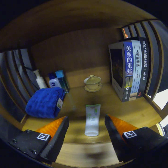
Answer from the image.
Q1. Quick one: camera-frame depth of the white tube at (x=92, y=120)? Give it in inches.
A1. 7.7 inches.

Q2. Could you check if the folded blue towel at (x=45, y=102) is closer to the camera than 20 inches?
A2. Yes.

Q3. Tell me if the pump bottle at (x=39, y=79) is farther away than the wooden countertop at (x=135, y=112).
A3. Yes.

